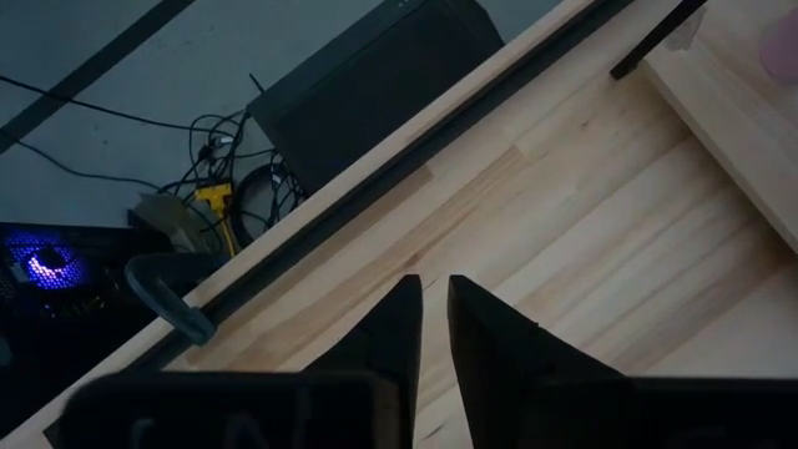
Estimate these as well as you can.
Is the pink cup seen at (779, 44) right of the gripper or left of it?
Answer:
Right.
